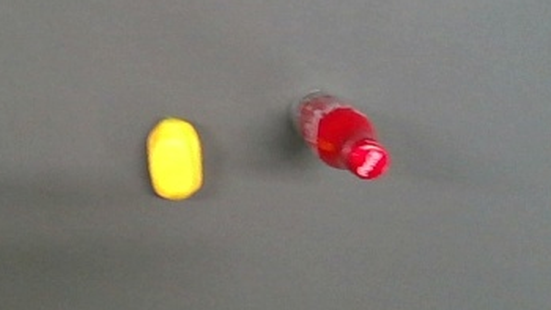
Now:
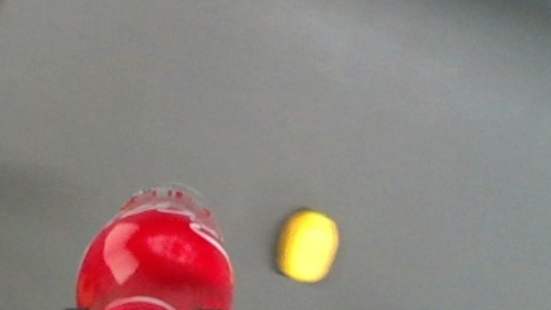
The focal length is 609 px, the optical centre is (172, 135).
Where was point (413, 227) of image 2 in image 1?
[289, 98]
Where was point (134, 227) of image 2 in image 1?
moved
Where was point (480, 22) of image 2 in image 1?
out of view
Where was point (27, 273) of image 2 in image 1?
out of view
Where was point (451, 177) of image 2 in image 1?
[311, 28]
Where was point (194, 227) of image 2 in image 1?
moved
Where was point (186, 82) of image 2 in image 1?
out of view
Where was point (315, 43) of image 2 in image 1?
out of view
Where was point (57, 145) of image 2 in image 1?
out of view
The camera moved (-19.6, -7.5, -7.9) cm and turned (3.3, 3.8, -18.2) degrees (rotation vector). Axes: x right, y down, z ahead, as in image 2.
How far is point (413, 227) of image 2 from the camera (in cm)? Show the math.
Same point in image 1: (289, 98)
Lens distortion: small
Without the rotation = (289, 98) rotated by (-3.3, -3.8, 18.2) degrees = (248, 164)
Shift in x = 248 - 413 = -165 px
Pixels from centre = 248 - 172 = 76 px
Depth = (focal length * move right - pixels from centre * move ahead) / shift = (609 * (-19.6) - 76 * (-7.9)) / (-165) = (-11936.4 - (-600.4)) / (-165) = -11336 / (-165) = 68.7 cm
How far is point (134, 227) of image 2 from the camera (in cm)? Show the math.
Same point in image 1: it moved, so can't triangulate
Depth by eye ≈ 18.0 cm
